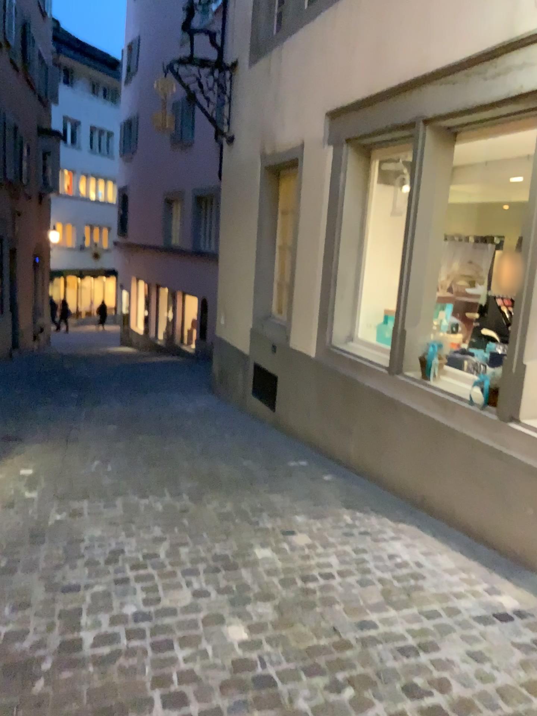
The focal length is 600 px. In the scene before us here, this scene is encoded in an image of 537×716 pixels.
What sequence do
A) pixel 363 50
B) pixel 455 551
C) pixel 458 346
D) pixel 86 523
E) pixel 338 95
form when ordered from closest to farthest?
1. pixel 455 551
2. pixel 86 523
3. pixel 458 346
4. pixel 363 50
5. pixel 338 95

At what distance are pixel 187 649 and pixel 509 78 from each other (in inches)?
123

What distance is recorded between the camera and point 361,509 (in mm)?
3787

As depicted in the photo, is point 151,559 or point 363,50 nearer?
point 151,559

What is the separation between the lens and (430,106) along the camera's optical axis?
3.76 metres

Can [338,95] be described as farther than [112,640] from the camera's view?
Yes

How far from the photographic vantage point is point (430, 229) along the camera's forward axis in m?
3.96

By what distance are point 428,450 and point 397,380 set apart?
0.60 metres

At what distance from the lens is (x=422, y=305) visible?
4043 millimetres

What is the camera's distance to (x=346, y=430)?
472 centimetres

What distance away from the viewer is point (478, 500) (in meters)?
3.29

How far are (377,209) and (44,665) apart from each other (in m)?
3.66

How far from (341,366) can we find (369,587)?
234 cm

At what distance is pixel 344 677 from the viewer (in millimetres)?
2057

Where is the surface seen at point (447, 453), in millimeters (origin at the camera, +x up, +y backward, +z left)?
(-613, -3559, -1072)

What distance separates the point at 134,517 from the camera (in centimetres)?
353

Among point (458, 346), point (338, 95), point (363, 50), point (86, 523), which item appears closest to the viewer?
point (86, 523)

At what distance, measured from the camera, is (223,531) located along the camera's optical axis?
3359 millimetres

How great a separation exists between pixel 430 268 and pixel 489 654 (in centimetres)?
247

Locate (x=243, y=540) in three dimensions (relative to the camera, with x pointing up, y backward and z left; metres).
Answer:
(-1.03, -3.25, 0.13)

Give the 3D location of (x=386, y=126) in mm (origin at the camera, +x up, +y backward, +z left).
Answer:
(1610, -4289, -851)

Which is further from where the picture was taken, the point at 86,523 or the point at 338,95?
the point at 338,95

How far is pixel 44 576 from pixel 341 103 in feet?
13.4
